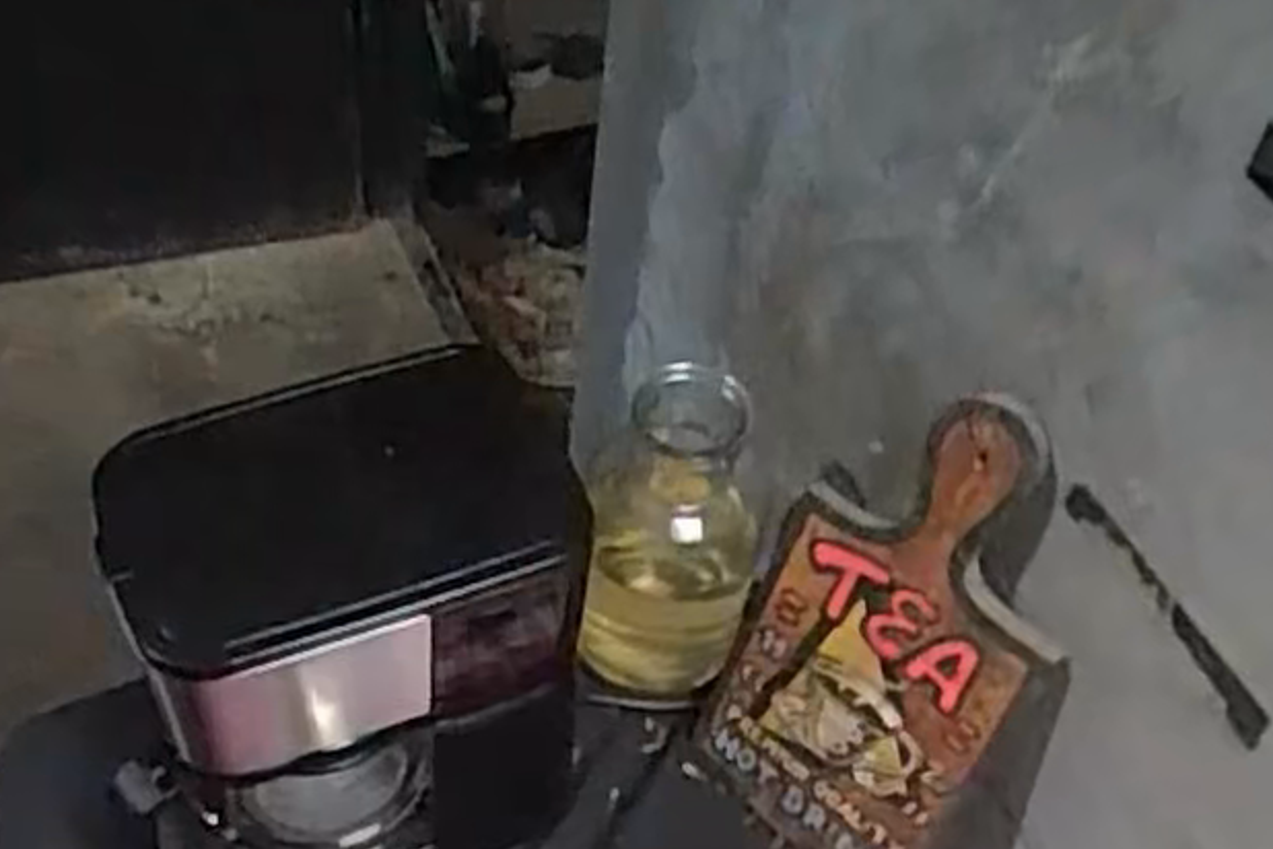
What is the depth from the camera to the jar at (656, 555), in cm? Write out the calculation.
Edge pixels: (689, 362), (656, 708)
Real size parallel to the image plane ≈ 19.4 cm
Size in pixels = √((689 − 656)² + (708 − 362)²) = 348 px
Focal length ≈ 1470 px
Distance = focal length × real size / size in pixels = 1470 × 19.4 / 348 = 81.9 cm
